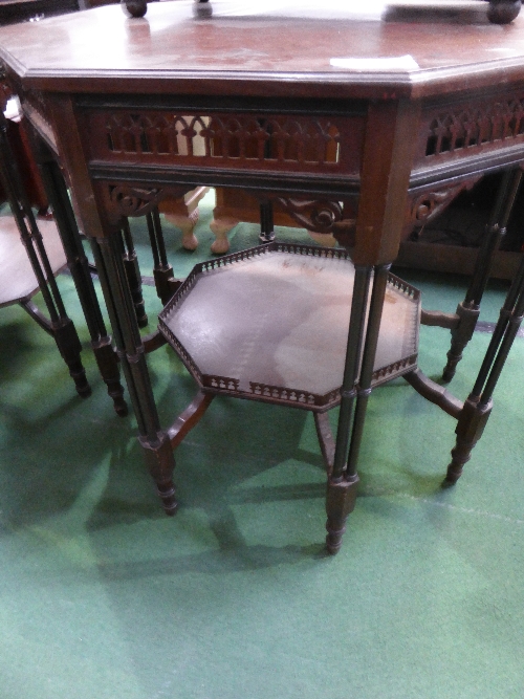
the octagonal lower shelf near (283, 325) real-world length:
48.0 cm.
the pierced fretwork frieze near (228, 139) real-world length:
31.3 cm.
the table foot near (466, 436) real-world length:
14.4 cm.
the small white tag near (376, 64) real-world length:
9.1 cm.
